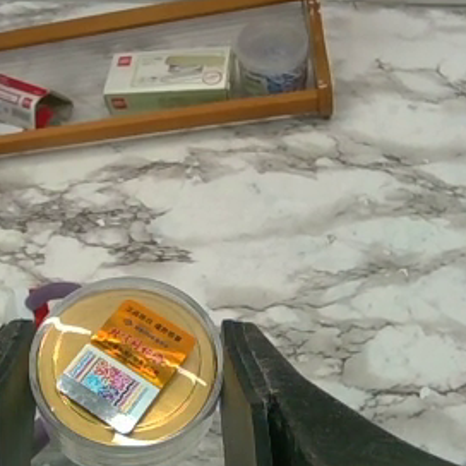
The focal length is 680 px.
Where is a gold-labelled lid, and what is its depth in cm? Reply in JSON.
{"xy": [69, 326], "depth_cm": 14.1}
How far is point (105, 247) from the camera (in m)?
0.538
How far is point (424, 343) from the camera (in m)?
0.430
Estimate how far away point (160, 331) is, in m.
0.140
